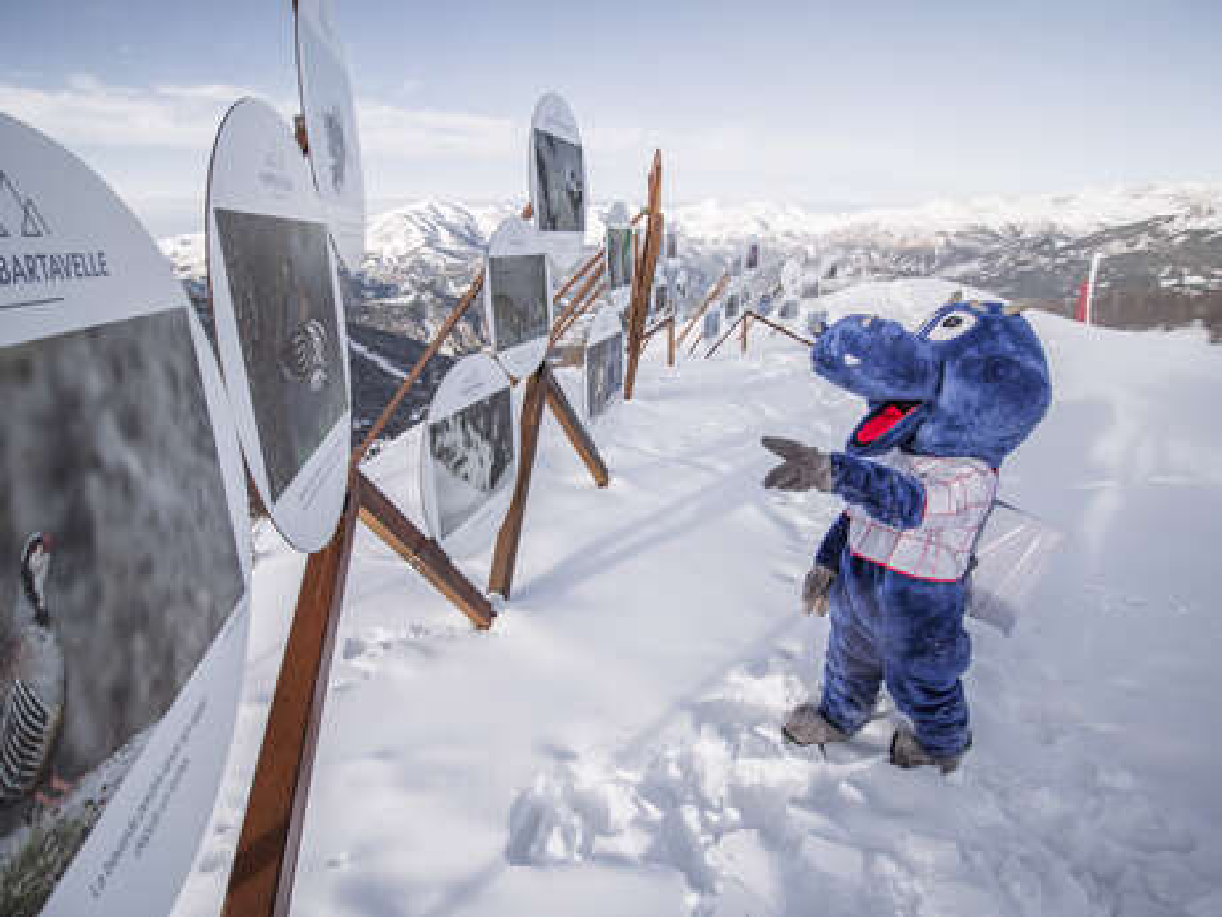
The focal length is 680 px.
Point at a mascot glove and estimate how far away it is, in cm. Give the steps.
Location: (798, 466)
Opposite edges: (763, 445), (830, 479)
Apparent size = √((830 - 763)² + (479 - 445)²) = 75 px
Real size ≈ 25.4 cm
Depth = focal length × real size / apparent size = 680 × 25.4 / 75 = 230.3 cm
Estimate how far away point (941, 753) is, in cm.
270.1
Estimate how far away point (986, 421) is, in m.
2.411
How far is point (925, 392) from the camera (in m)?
2.455
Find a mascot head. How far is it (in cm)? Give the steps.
Location: (941, 381)
Opposite edges: (816, 370), (1050, 389)
Apparent size = √((1050 - 816)² + (389 - 370)²) = 235 px
Real size ≈ 84.3 cm
Depth = focal length × real size / apparent size = 680 × 84.3 / 235 = 243.9 cm
